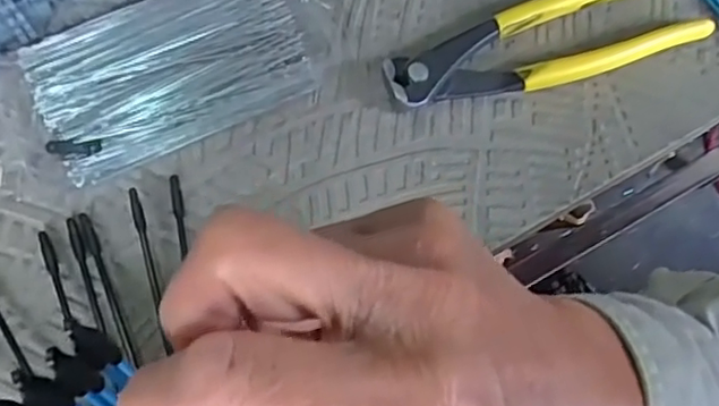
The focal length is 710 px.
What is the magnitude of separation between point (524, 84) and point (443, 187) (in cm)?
6.4

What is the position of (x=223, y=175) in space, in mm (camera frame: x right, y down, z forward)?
(-62, -13, 331)

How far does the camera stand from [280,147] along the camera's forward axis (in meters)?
0.334

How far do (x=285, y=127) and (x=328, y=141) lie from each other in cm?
2.1

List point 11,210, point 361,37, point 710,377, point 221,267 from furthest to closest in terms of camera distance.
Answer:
point 361,37 > point 11,210 > point 710,377 > point 221,267

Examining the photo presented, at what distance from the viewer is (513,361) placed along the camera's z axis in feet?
0.520

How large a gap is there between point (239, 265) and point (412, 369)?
0.130 ft

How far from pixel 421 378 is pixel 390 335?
0.012 m

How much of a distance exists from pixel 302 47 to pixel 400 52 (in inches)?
1.89

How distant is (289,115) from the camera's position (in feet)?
1.114

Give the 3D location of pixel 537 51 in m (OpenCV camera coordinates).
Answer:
(0.090, -0.077, 0.354)

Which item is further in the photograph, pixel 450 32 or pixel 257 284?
pixel 450 32

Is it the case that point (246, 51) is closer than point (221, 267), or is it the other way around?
point (221, 267)

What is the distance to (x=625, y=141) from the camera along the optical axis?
1.102 feet

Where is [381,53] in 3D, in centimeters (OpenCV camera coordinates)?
(1.1, -7.4, 35.3)

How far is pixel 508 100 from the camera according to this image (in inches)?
13.48

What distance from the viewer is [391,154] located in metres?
0.334

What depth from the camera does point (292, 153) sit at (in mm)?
334

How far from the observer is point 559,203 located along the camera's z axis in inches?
12.86

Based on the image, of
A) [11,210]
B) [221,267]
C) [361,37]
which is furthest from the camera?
[361,37]

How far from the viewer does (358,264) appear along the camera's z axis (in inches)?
5.79

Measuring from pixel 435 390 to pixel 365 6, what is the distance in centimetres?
26.2

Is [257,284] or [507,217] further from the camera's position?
[507,217]
